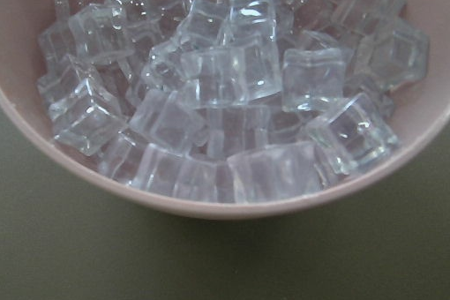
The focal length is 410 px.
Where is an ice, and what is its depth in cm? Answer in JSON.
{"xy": [314, 73], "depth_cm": 18.2}
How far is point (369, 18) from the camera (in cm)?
20.1
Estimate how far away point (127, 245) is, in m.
0.22
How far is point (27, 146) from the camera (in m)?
0.24
